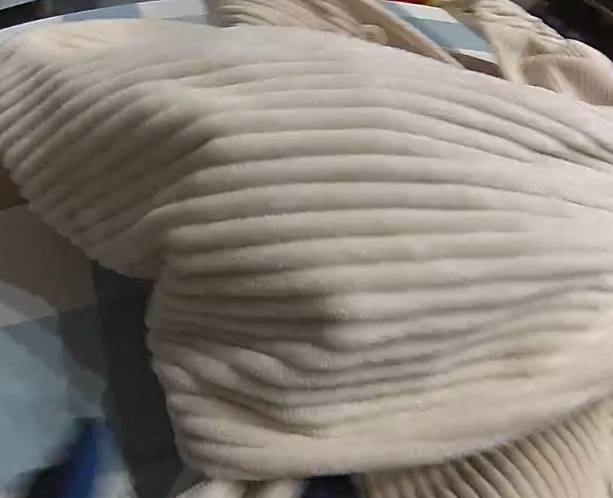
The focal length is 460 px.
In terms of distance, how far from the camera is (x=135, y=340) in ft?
0.44

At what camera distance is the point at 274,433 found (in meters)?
0.08

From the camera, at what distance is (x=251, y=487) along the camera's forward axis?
0.08 metres

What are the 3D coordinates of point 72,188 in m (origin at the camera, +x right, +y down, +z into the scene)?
(-0.050, -0.015, 0.091)

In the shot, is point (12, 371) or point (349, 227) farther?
point (12, 371)

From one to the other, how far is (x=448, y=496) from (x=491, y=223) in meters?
0.06

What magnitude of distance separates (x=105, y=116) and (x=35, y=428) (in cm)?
9.2

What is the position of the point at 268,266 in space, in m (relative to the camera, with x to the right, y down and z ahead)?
(-0.006, 0.003, 0.074)

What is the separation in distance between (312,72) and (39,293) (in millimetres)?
116

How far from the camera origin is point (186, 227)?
78 mm

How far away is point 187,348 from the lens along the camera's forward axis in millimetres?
83

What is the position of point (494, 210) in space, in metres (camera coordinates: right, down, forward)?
(0.036, -0.008, 0.083)

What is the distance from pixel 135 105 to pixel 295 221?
0.04 m

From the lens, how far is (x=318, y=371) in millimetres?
77

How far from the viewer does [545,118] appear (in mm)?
100

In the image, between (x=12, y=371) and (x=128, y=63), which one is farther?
(x=12, y=371)

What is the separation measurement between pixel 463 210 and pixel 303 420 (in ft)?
0.16

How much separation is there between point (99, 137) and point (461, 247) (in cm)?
7.1

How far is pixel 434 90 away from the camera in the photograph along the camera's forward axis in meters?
0.09

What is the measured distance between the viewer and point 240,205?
76mm
